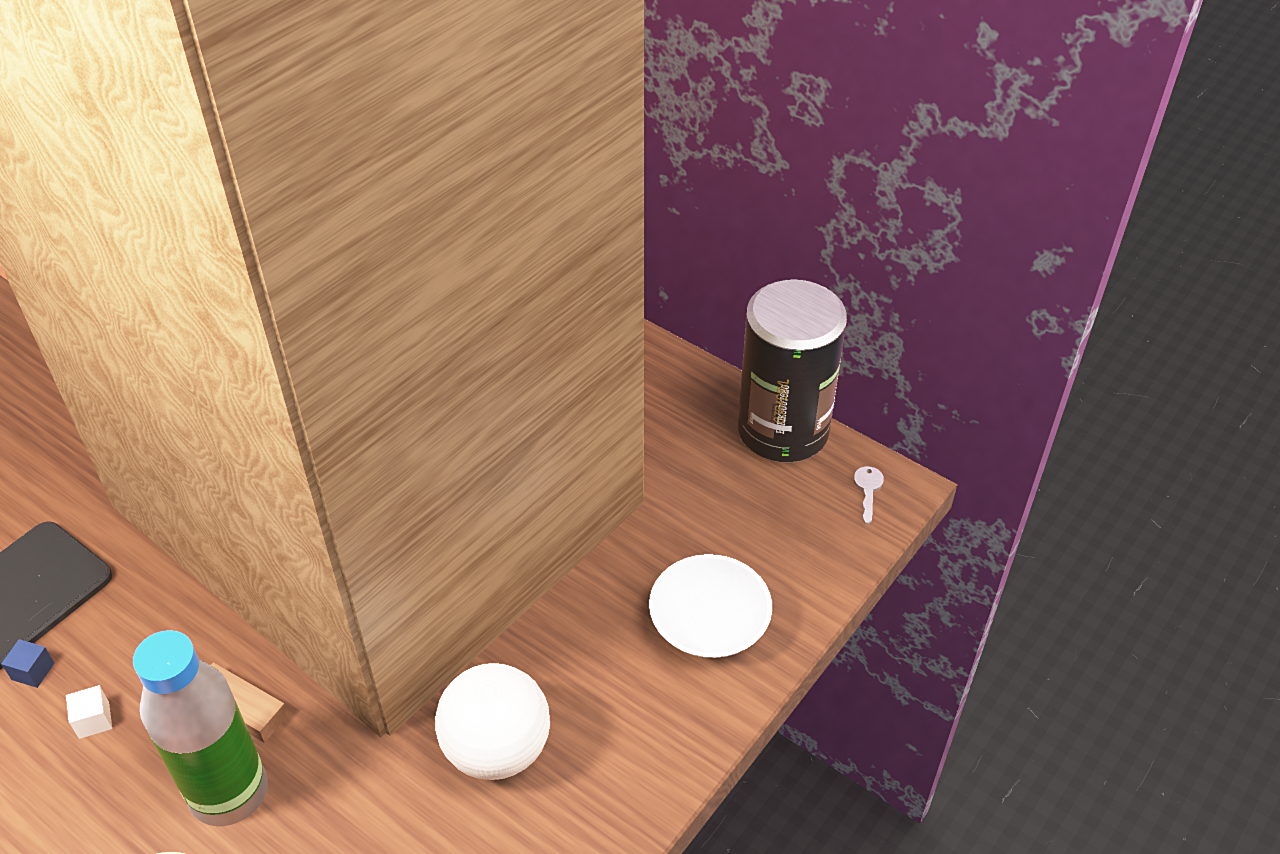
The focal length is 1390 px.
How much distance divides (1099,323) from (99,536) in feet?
5.607

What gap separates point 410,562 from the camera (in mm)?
761

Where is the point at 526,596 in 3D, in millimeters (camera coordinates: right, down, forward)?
(-73, 109, 894)

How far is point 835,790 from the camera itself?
5.549ft

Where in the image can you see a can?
[790,369]

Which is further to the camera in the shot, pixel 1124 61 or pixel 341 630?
pixel 1124 61

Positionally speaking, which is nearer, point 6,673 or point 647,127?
point 6,673

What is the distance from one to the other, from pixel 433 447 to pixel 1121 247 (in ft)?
6.217

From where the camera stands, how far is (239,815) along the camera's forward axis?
0.803 metres

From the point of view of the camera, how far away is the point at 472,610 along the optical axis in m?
0.846

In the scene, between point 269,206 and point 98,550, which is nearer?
point 269,206

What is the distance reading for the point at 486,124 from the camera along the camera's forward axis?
624mm

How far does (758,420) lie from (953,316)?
247 mm

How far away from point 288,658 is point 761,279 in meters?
0.559

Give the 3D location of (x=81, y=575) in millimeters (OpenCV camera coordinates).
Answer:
(-367, 98, 913)

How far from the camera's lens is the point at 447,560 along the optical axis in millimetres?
792

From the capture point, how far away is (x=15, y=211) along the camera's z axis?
0.717m

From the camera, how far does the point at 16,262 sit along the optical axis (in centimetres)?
77.0
